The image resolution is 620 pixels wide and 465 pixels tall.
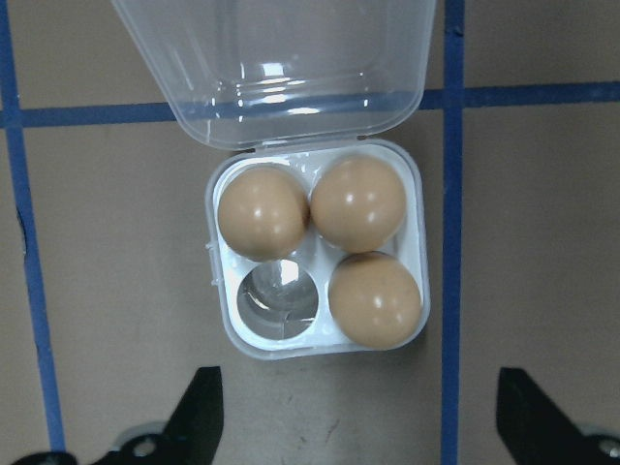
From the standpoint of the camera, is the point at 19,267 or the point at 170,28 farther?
the point at 19,267

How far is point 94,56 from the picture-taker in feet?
0.767

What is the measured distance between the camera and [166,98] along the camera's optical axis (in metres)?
0.235

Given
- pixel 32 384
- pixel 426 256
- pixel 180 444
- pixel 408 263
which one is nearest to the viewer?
pixel 180 444

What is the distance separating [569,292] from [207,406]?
20.6cm

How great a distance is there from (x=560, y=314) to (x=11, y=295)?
31.0cm

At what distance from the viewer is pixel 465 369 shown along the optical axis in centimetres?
25.3

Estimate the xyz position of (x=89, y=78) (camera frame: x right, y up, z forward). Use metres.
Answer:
(-0.118, 0.081, 0.236)

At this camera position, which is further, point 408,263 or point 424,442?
point 424,442

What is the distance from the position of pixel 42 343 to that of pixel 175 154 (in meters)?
0.138

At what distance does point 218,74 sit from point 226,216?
0.089 meters

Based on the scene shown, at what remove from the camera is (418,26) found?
8.86 inches

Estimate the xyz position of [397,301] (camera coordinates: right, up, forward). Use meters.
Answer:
(0.036, -0.029, 0.191)

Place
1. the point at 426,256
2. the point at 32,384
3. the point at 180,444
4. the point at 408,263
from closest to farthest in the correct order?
the point at 180,444 → the point at 408,263 → the point at 426,256 → the point at 32,384

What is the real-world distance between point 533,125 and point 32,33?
0.265 meters

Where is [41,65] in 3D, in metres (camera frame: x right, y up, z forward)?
(-0.144, 0.089, 0.236)

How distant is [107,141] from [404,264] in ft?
0.556

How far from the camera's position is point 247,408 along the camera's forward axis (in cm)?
26.3

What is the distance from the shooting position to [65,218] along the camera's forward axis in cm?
24.9

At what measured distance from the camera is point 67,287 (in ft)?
0.838

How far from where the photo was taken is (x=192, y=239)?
0.813 feet

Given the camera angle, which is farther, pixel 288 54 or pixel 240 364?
pixel 240 364

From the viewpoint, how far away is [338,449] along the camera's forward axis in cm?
26.5
